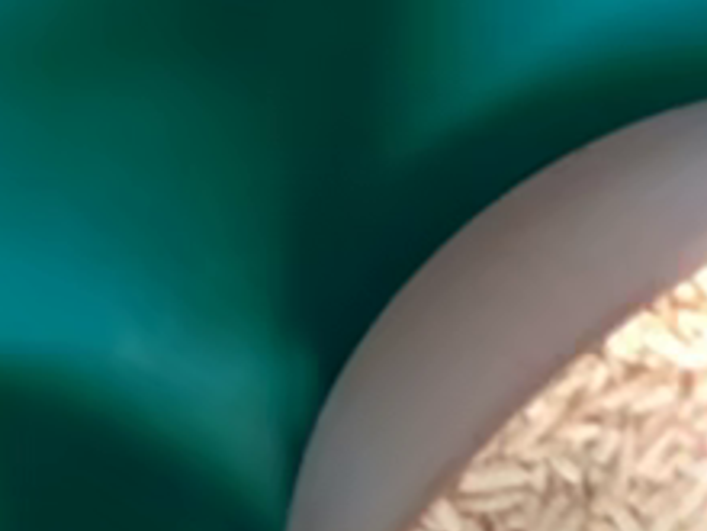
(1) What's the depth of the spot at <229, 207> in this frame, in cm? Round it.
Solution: 11 cm
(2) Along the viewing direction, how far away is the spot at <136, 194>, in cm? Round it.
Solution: 11 cm
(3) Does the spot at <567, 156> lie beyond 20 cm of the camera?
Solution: no
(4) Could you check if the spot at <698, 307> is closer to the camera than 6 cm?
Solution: no
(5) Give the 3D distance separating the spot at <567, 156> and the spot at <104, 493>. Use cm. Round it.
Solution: 6 cm
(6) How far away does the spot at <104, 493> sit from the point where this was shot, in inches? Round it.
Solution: 5 in
